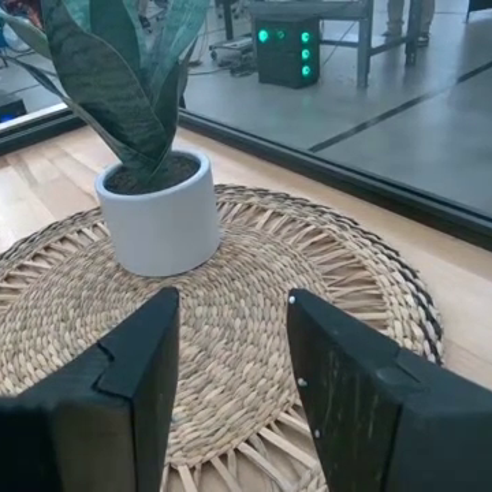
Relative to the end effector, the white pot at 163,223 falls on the left.
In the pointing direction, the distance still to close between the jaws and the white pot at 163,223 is 23 centimeters.
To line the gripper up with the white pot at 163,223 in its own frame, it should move 3 centimeters to the left and 5 centimeters down.
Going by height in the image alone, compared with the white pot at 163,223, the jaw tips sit lower.
